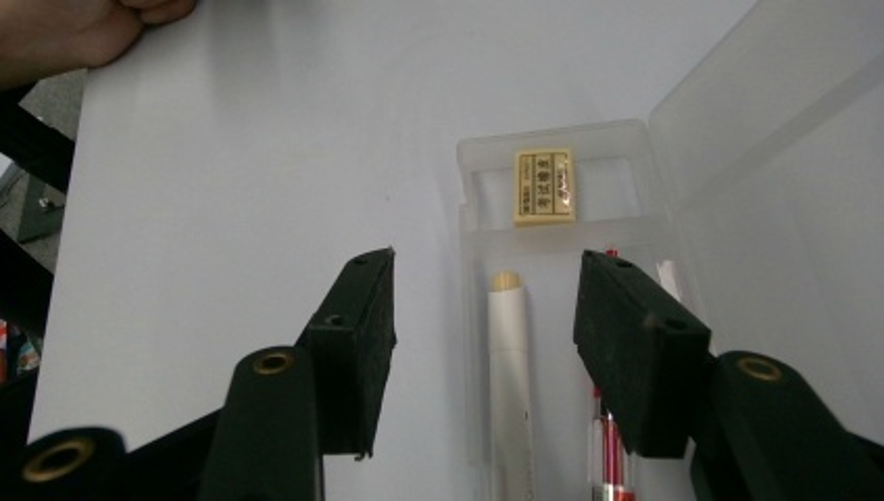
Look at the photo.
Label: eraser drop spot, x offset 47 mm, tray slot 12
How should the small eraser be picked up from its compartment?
Grip it gently by its opposite sides and lift it straight up so it clears the compartment walls.

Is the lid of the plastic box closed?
No, the lid is open.

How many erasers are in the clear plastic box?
Just one.

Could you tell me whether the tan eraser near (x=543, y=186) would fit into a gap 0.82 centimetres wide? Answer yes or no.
No.

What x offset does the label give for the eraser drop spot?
The label gives an x offset of 47 mm.

